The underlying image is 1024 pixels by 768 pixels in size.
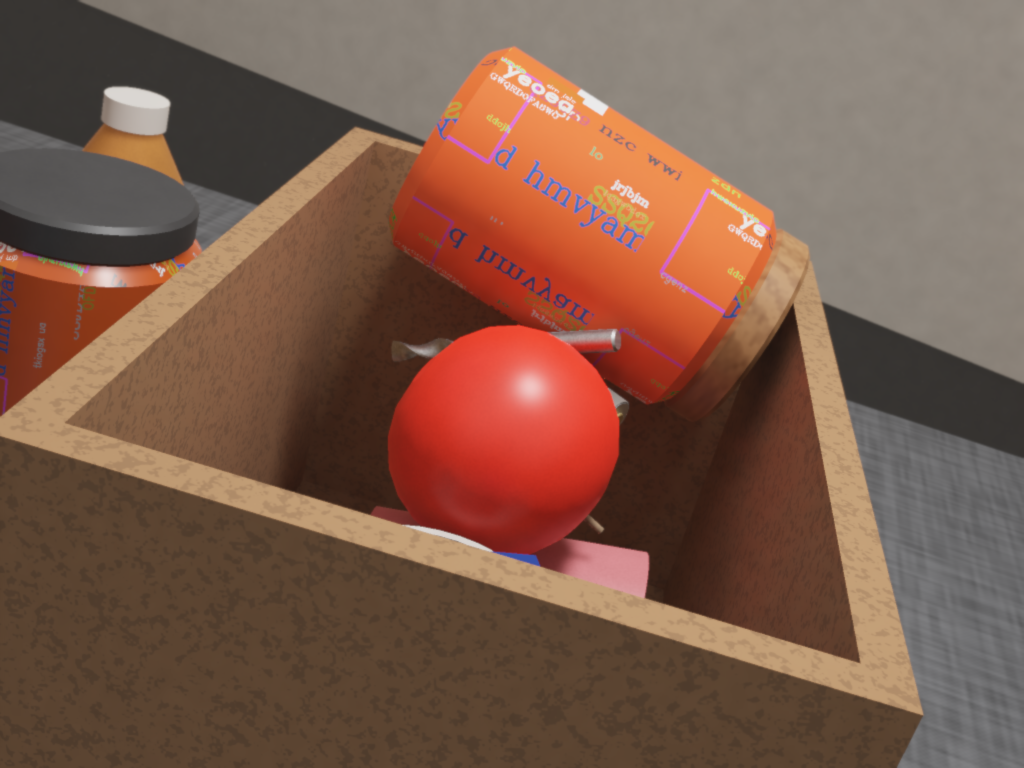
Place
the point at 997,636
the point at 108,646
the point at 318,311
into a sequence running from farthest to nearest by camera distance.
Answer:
the point at 997,636
the point at 318,311
the point at 108,646

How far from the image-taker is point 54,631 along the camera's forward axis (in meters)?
0.276

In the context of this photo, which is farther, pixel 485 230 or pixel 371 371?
pixel 371 371

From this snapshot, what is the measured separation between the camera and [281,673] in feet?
0.892

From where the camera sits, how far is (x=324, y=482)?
1.929 feet

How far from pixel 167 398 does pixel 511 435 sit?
10.6 cm

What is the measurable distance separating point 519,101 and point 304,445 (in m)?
0.206

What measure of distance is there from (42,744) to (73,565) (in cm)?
5.2

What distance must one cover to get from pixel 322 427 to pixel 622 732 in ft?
1.098

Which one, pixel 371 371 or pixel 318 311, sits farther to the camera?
pixel 371 371

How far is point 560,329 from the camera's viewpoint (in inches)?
17.89

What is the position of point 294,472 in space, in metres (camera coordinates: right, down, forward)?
(-0.097, 0.040, 0.562)

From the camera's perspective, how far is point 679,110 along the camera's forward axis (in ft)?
10.504

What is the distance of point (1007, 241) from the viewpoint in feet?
9.617

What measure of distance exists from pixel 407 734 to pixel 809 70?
116.97 inches

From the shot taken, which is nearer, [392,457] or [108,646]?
[108,646]

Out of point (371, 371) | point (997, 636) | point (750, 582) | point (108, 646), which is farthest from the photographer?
point (997, 636)

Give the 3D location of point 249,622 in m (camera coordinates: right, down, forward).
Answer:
(-0.056, 0.051, 0.268)

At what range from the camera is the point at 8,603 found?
0.275m

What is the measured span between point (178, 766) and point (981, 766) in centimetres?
37.5

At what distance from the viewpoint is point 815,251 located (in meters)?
3.143

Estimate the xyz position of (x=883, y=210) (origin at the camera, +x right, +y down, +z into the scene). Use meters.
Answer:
(0.900, -0.420, 3.040)

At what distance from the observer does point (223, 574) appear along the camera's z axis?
0.264 m
